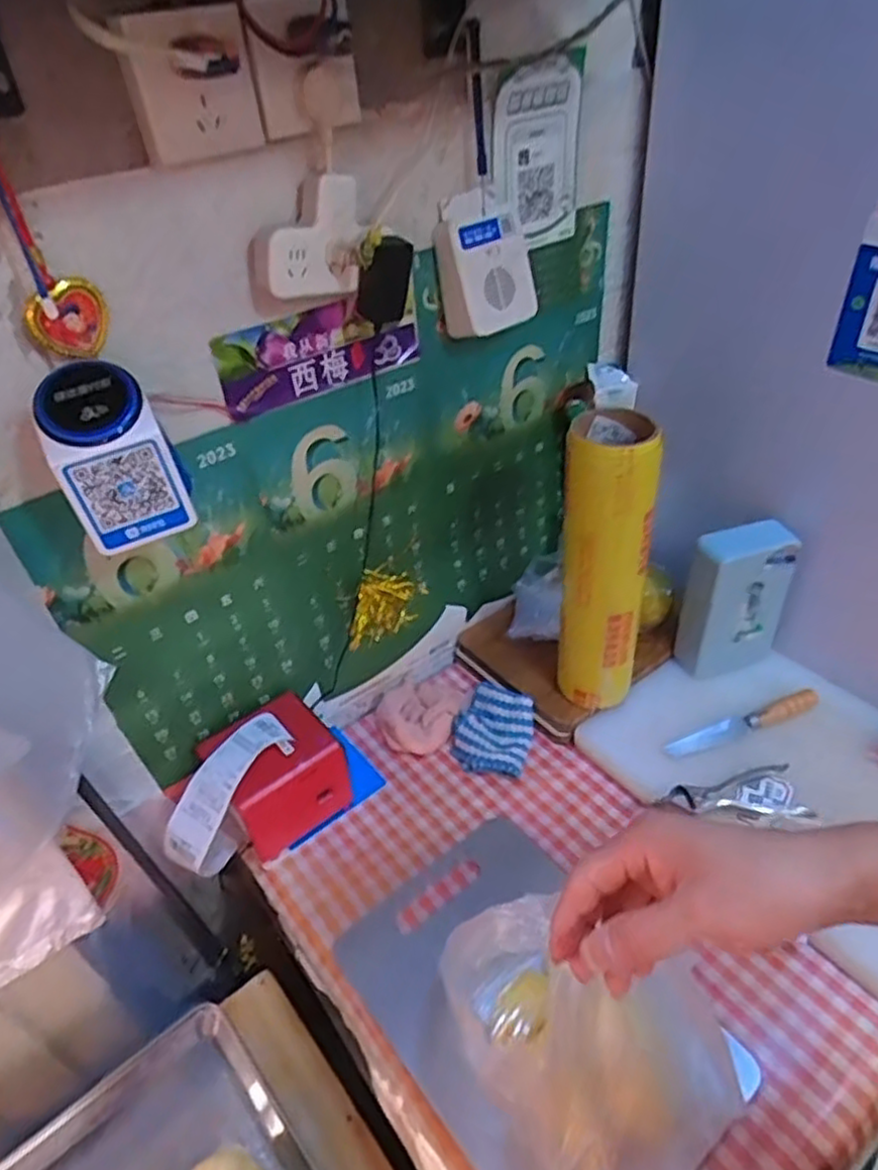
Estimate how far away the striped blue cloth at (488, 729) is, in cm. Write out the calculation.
Opposite edges: (485, 680), (485, 774)
Real span ≈ 11.6 cm
Span in the image = 774 - 680 = 94 px
Focal length ≈ 720 px
Depth = focal length × real span / span in the image = 720 × 11.6 / 94 = 88.9 cm
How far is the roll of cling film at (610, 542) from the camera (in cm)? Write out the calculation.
Opposite edges: (616, 410), (604, 709)
Real span ≈ 33.4 cm
Span in the image = √((616 - 604)² + (709 - 410)²) = 299 px
Depth = focal length × real span / span in the image = 720 × 33.4 / 299 = 80.4 cm
